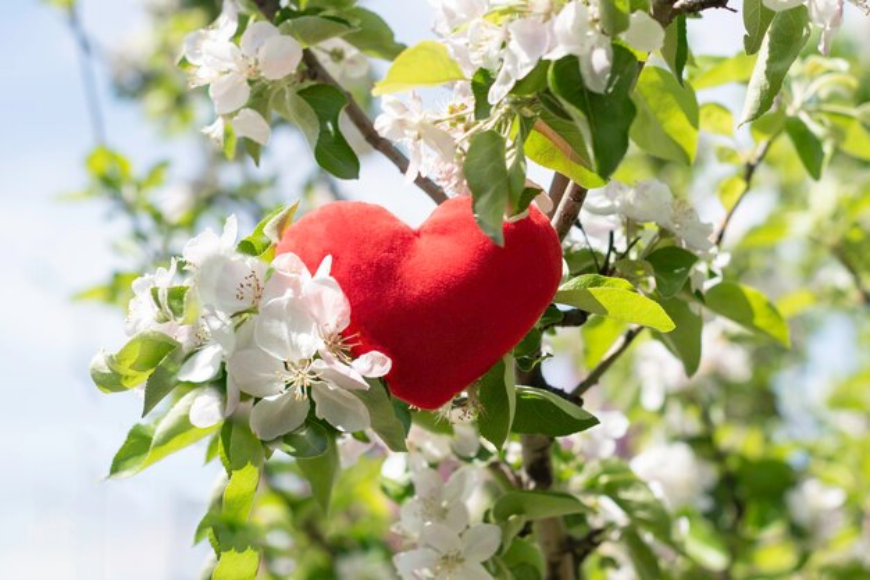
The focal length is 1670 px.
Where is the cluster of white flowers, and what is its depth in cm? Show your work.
Pixel: (257, 337)
Edge pixels: (154, 273), (368, 417)
Apparent span = √((368 - 154)² + (417 - 273)²) = 258 px
Physical span ≈ 8.7 cm
Distance = focal length × physical span / apparent span = 1670 × 8.7 / 258 = 56.3 cm
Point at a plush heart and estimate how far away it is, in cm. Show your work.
Pixel: (432, 290)
Edge pixels: (277, 251), (538, 315)
Apparent span = √((538 - 277)² + (315 - 251)²) = 269 px
Physical span ≈ 9.2 cm
Distance = focal length × physical span / apparent span = 1670 × 9.2 / 269 = 57.1 cm
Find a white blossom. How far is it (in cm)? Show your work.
Pixel: (303, 355)
Edge pixels: (293, 255), (300, 424)
Apparent span = √((300 - 293)² + (424 - 255)²) = 169 px
Physical span ≈ 5.7 cm
Distance = focal length × physical span / apparent span = 1670 × 5.7 / 169 = 56.3 cm
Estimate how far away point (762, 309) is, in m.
0.759
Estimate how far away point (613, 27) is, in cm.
53.0
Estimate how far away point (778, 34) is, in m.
0.581
